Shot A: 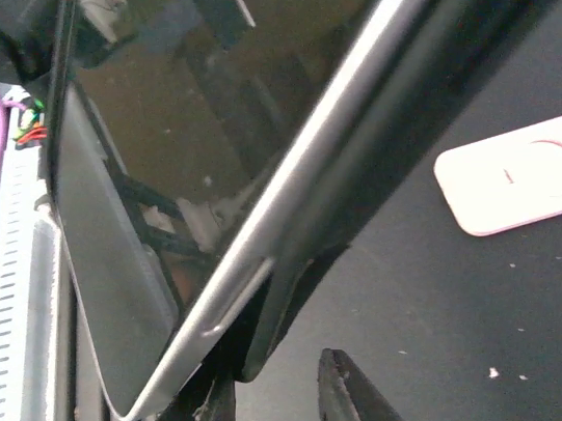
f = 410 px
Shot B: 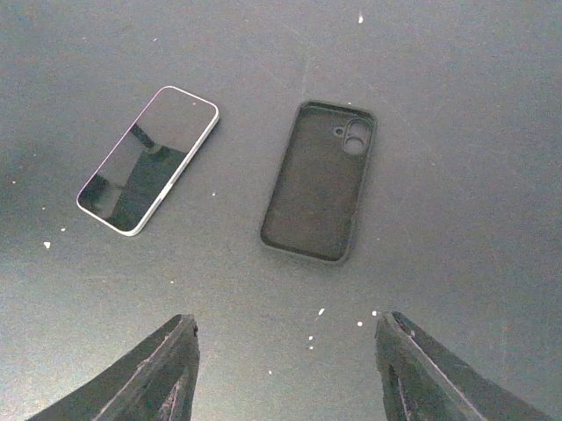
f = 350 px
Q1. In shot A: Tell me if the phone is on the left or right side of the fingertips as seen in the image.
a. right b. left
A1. a

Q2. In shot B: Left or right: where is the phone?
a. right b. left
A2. b

